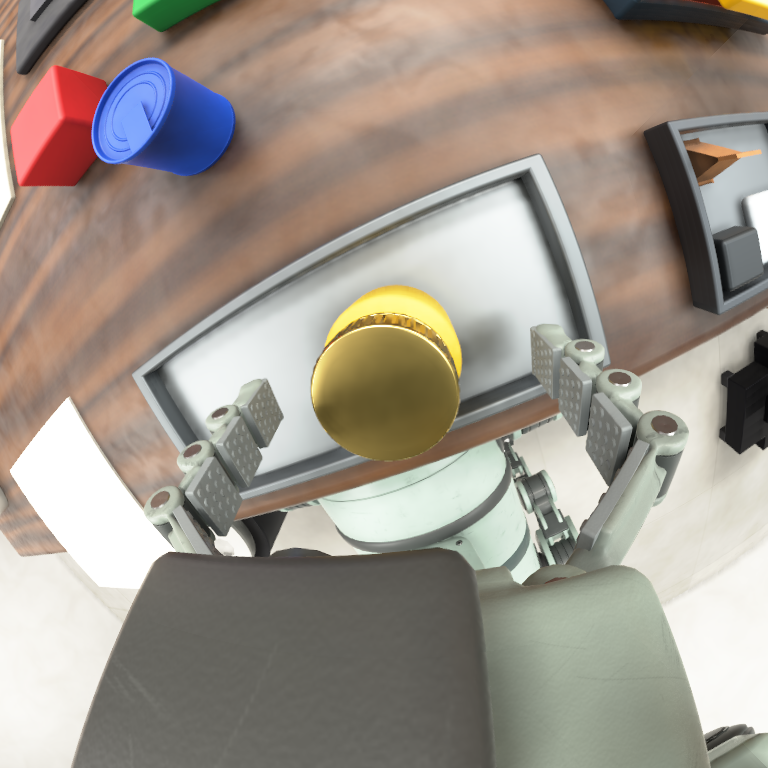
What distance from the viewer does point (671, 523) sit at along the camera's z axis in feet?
3.74

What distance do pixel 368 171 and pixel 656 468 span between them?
169 millimetres

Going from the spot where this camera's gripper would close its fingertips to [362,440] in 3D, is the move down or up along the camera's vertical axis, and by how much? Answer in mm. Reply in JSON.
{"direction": "down", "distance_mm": 23}

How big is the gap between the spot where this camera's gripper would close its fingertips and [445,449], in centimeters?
7.7

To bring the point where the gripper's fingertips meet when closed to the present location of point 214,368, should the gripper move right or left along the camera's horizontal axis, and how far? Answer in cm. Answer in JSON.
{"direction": "left", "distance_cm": 10.7}

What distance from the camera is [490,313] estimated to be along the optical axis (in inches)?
6.48

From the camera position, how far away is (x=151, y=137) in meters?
0.10

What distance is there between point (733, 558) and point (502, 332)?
107.51 inches

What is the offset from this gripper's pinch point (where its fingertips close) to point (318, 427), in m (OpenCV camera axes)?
(-0.044, 0.029, 0.049)

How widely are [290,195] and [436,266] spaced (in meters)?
0.08

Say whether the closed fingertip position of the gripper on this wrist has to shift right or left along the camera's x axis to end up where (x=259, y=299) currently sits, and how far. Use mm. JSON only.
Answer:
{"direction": "left", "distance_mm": 71}

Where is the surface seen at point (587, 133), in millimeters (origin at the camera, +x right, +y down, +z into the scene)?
(107, -132, 128)

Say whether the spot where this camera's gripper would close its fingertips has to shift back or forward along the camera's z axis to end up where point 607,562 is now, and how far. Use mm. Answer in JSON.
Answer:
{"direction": "back", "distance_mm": 98}

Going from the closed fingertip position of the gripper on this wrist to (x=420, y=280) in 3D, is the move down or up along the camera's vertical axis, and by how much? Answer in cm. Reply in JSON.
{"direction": "up", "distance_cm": 4.5}

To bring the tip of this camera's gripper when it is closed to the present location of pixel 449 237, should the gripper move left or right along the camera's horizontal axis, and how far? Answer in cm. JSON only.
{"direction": "right", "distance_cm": 2.4}

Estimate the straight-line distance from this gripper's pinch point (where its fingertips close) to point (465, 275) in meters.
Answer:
0.06

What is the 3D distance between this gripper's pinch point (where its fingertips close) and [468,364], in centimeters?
4.6

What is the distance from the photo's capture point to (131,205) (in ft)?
0.54

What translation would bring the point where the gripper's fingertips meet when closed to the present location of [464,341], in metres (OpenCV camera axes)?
(0.034, -0.017, 0.022)

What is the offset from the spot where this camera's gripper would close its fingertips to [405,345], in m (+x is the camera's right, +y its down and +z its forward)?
(0.000, -0.007, -0.049)
